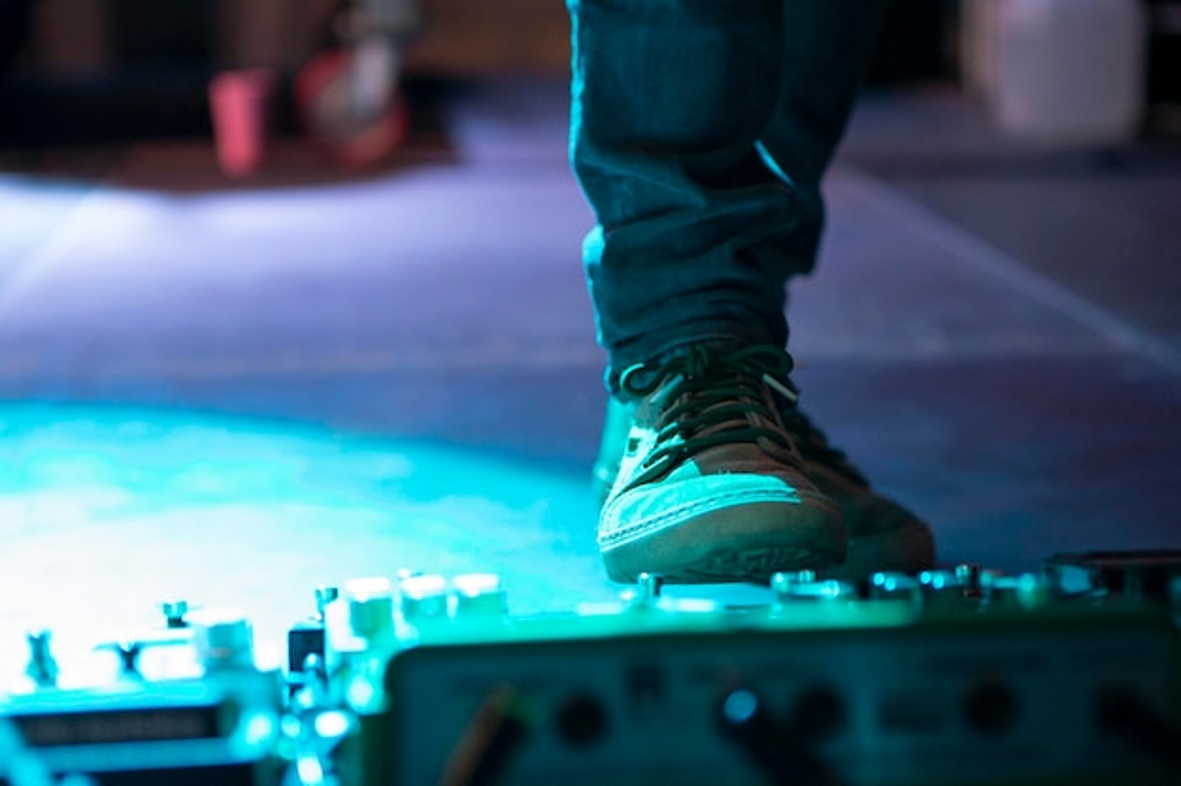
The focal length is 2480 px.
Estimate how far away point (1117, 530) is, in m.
1.09
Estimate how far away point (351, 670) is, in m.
0.75
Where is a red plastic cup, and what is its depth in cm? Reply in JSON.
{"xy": [242, 117], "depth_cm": 305.5}
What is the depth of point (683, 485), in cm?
97.2
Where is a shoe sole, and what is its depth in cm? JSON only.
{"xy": [734, 545], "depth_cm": 93.9}
